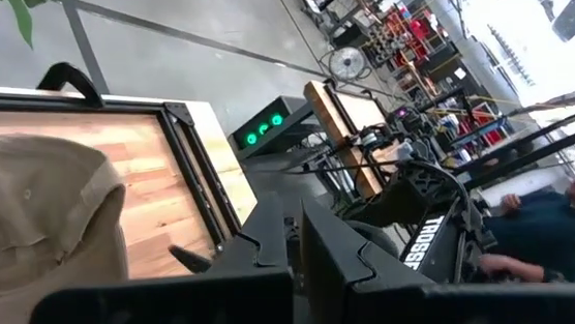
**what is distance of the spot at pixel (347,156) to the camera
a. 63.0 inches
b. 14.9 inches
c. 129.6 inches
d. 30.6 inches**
a. 63.0 inches

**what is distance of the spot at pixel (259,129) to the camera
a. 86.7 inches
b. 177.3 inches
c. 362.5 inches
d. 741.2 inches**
a. 86.7 inches

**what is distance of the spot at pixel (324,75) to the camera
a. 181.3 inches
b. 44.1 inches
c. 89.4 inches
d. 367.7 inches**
a. 181.3 inches

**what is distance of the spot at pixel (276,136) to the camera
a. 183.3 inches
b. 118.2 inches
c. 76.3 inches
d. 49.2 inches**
c. 76.3 inches

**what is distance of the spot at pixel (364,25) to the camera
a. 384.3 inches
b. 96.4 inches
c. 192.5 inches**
c. 192.5 inches

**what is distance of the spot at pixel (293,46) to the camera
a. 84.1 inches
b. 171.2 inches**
b. 171.2 inches

